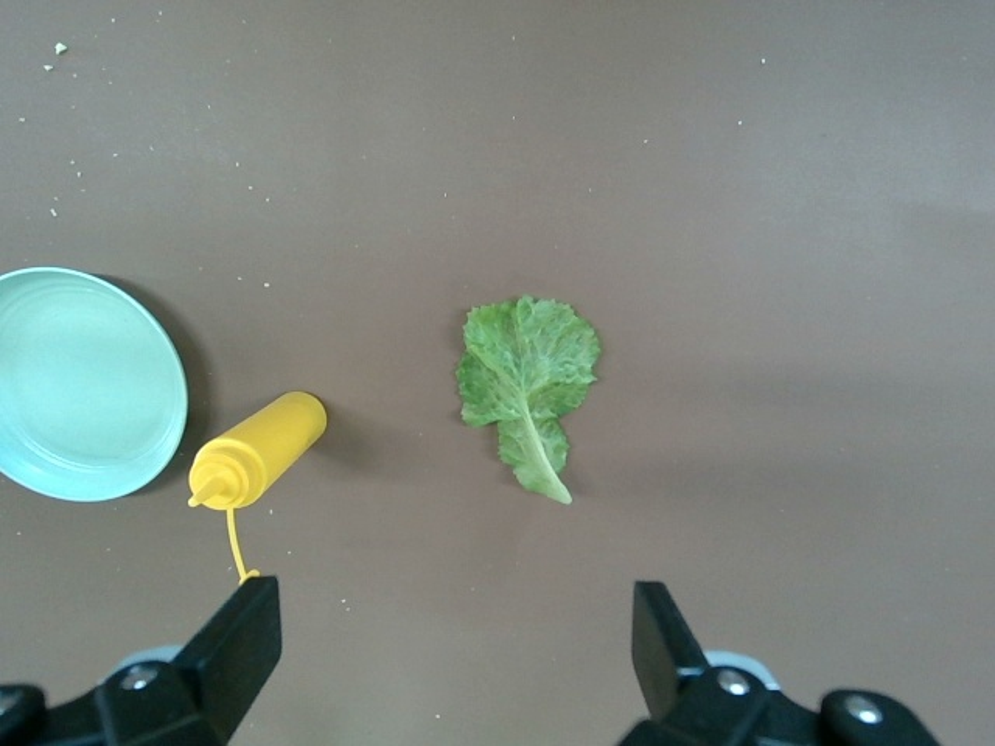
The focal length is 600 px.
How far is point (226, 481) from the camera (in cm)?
36.6
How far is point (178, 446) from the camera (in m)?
0.529
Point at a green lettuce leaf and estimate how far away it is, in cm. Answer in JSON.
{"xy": [527, 381], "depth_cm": 48.4}
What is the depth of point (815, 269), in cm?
48.2
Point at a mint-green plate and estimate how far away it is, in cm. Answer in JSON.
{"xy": [78, 381], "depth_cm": 51.3}
